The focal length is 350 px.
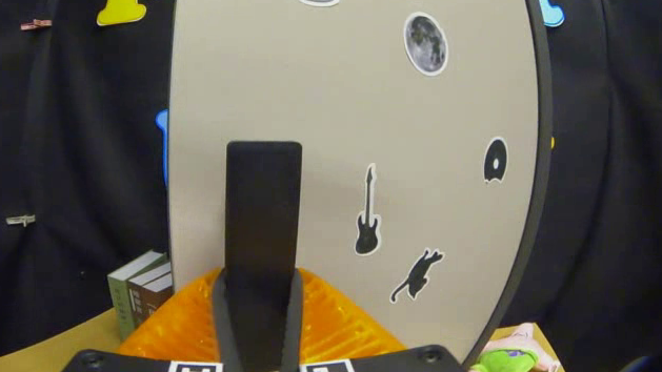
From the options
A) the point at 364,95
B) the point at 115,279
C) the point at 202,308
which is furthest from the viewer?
the point at 115,279

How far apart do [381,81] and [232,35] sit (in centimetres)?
8.9

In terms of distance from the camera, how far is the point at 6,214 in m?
0.687

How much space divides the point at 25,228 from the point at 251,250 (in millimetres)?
1137

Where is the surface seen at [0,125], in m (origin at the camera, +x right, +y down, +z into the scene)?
(-0.974, -0.146, 0.628)

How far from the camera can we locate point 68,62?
740 millimetres

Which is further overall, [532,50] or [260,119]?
[532,50]

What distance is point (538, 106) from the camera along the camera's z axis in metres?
0.301

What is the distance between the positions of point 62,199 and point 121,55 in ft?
1.894

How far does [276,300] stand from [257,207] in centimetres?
5.1

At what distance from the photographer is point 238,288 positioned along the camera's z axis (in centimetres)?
14.0

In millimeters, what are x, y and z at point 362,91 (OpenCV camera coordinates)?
(19, -58, 179)

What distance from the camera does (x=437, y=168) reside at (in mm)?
223

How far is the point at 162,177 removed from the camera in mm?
847

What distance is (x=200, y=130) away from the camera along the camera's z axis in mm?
150

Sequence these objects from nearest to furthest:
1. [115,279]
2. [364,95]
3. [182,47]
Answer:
[182,47], [364,95], [115,279]

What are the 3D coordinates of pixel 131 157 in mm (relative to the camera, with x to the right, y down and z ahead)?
(-562, -75, 829)

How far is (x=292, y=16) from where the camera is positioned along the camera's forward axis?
0.512 feet

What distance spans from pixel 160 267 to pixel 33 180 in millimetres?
656

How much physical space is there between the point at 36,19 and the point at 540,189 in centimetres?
136.6

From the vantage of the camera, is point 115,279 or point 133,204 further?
point 133,204

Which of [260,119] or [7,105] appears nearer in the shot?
[260,119]

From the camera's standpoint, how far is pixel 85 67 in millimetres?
752
